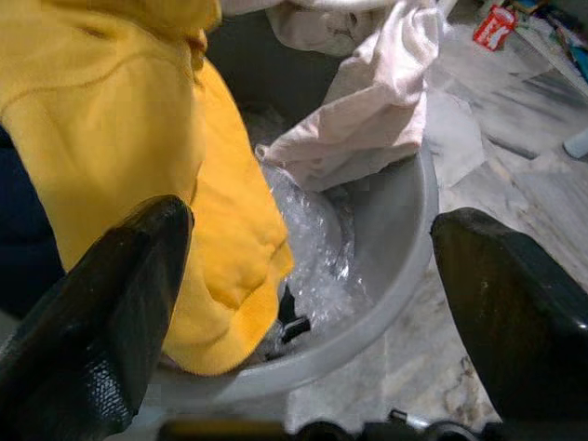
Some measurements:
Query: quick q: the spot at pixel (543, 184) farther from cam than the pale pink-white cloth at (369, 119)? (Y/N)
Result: Y
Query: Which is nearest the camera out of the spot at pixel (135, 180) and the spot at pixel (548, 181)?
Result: the spot at pixel (135, 180)
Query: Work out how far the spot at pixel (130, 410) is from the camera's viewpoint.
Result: about 2.8 inches
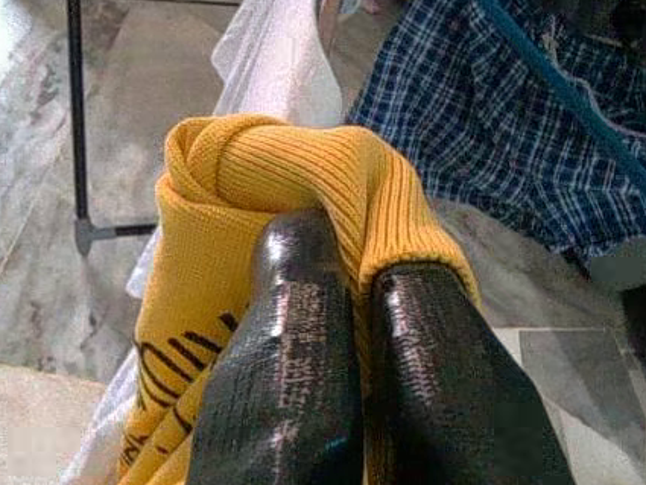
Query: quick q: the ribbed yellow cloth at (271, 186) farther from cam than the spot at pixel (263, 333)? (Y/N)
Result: Y
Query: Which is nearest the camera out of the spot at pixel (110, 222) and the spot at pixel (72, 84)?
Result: the spot at pixel (72, 84)
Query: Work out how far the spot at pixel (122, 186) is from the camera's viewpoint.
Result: about 40.8 inches
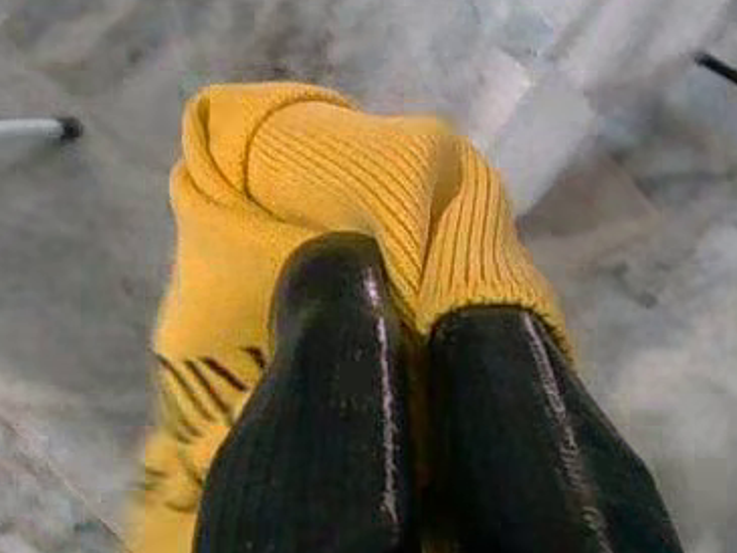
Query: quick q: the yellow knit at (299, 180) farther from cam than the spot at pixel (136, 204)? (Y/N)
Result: N
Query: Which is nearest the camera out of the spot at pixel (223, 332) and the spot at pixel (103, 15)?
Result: the spot at pixel (223, 332)
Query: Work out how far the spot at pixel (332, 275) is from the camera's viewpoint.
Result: about 3.2 inches
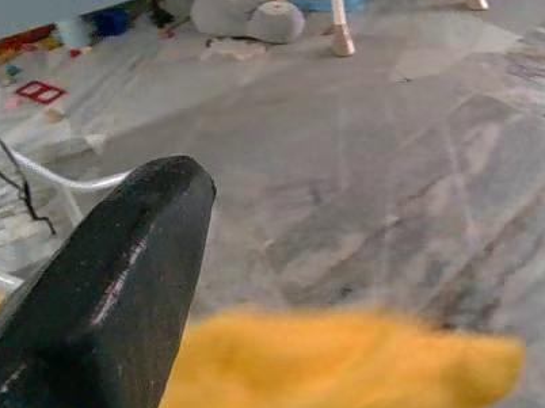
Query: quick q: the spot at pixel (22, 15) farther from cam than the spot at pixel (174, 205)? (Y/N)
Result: Y
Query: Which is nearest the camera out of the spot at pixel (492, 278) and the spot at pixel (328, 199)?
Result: the spot at pixel (492, 278)
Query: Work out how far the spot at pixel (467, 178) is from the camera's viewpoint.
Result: about 45.2 inches
